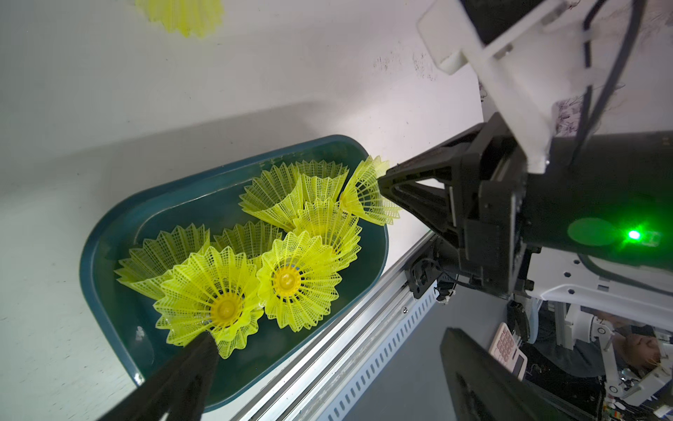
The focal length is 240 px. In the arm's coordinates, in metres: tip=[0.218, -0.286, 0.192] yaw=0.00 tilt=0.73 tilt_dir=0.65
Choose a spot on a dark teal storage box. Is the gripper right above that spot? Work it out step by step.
Dark teal storage box: pixel (199, 199)
Going straight down, the gripper lands at: (253, 271)
Offset right in the picture ≈ -0.028 m
Offset up in the picture ≈ 0.051 m
Picture right, in the arm's axes = (cos(yaw), sin(yaw)) = (cos(0.00), sin(0.00)) = (1.000, 0.000)
Picture up, in the arm's axes = (-sin(yaw), cos(yaw)) = (0.000, 1.000)
Move = offset right × picture right + offset up × picture up = -0.028 × (1.000, 0.000) + 0.051 × (0.000, 1.000) = (-0.028, 0.051) m
Goal = tip + move = (0.218, -0.286) + (-0.028, 0.051) = (0.190, -0.235) m
Length of the move = √((-0.028)² + 0.051²) = 0.058 m
Lined up (within 0.02 m)? 0.058 ≥ 0.02, so no
